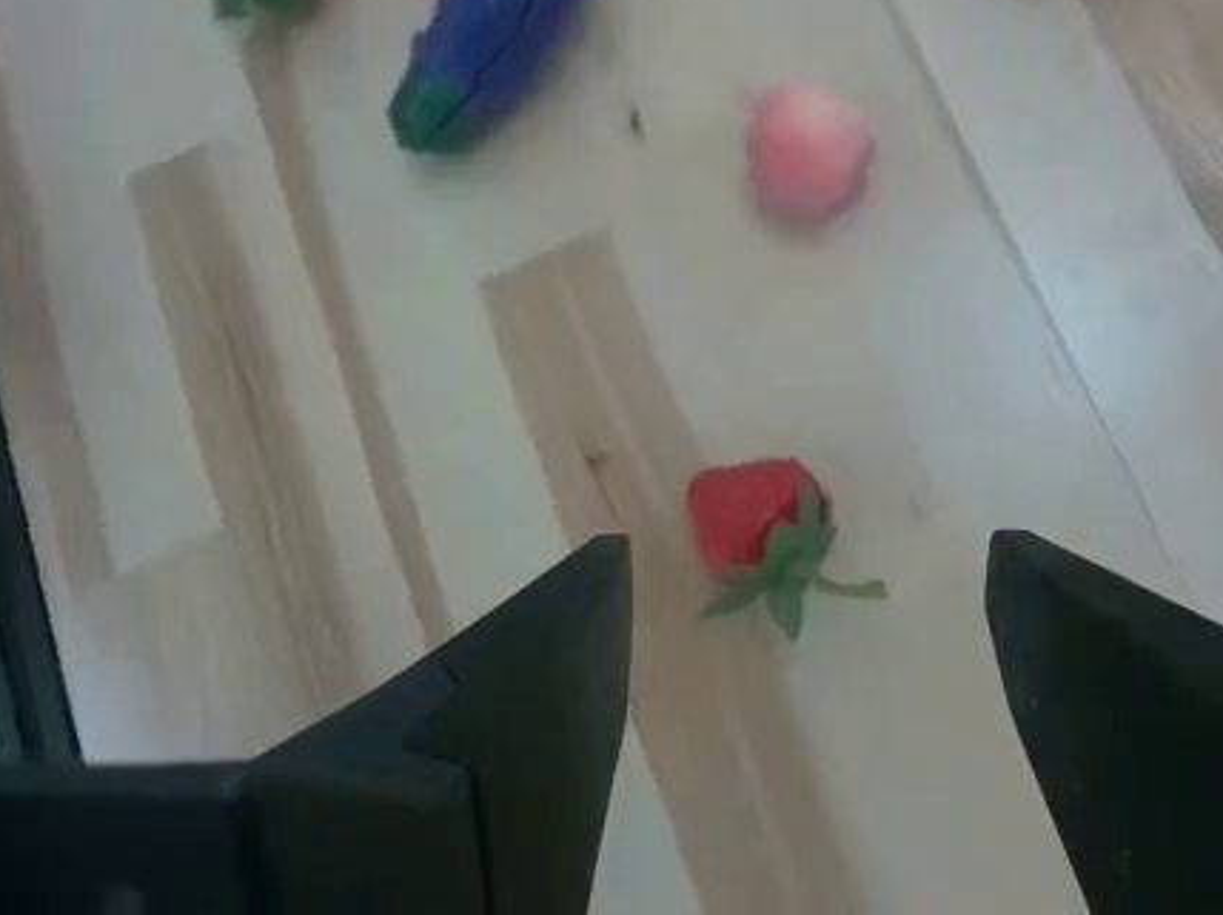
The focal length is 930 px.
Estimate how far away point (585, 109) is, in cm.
25.8
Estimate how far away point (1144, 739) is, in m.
0.073
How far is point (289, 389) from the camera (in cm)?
25.4
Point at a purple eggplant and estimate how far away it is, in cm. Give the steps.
Position in the image: (508, 1)
Opposite edges: (436, 4), (550, 56)
Size in the image = √((550 − 436)² + (56 − 4)²) = 125 px
True size ≈ 3.1 cm
Distance from the camera = focal length × true size / size in the image = 930 × 3.1 / 125 = 23.1 cm
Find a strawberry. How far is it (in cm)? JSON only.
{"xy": [756, 500], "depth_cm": 21.5}
